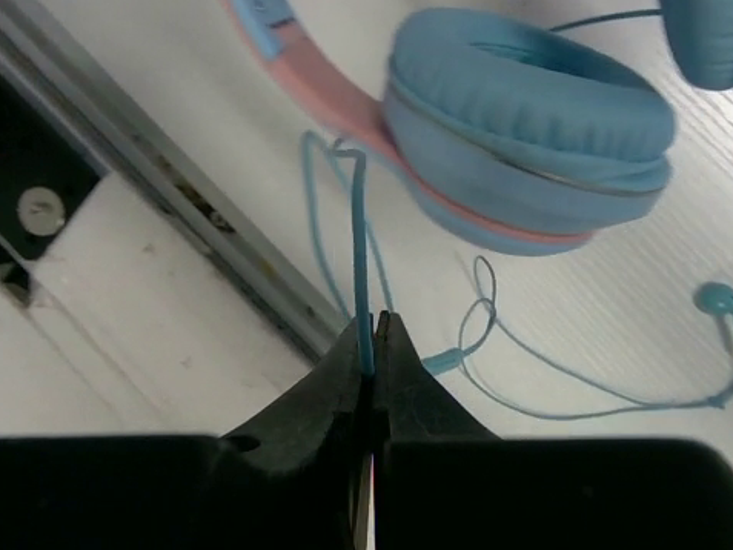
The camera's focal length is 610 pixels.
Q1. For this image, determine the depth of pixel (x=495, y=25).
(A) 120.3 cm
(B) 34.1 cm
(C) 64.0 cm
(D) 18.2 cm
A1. D

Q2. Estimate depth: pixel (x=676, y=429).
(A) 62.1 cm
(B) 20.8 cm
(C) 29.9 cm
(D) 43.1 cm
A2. C

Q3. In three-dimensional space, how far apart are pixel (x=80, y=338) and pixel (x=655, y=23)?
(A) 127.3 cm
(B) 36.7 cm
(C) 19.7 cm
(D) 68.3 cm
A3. B

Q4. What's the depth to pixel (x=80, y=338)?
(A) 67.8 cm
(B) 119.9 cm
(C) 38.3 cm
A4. C

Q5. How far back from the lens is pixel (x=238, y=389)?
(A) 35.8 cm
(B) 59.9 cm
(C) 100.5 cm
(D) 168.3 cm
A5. A

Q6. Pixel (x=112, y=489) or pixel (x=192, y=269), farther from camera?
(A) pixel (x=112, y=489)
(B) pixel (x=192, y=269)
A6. B

